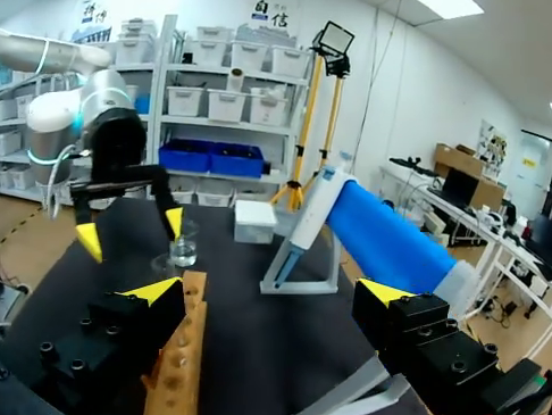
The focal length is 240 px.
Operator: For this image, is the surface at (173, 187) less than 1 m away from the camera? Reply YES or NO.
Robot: NO
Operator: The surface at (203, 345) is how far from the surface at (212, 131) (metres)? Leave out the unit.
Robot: 2.21
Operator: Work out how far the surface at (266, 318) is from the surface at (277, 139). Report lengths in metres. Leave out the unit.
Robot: 2.16
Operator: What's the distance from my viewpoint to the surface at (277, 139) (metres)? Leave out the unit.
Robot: 2.37
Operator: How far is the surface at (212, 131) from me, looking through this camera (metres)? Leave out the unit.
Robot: 2.24
